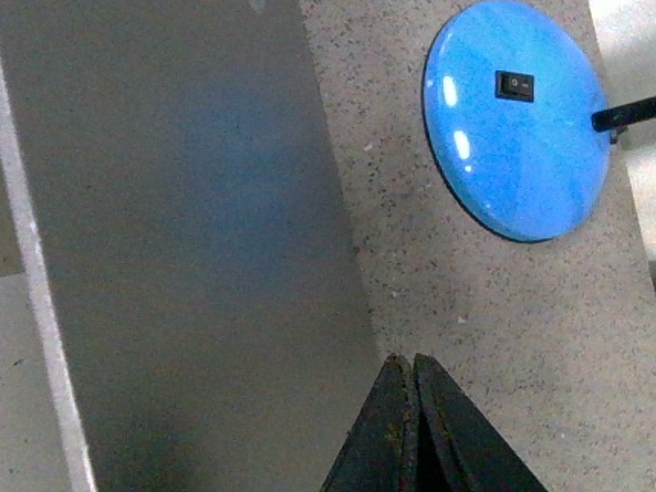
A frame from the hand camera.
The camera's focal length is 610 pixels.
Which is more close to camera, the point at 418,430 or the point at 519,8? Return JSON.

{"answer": "point at 418,430"}

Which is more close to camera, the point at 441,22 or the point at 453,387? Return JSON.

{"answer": "point at 453,387"}

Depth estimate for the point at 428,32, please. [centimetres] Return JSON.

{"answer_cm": 32.3}

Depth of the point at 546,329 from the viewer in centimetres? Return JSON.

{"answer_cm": 34.0}

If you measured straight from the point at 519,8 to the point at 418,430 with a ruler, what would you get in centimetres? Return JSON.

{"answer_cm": 31.5}

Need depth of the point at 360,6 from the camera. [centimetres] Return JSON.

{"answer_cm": 30.1}

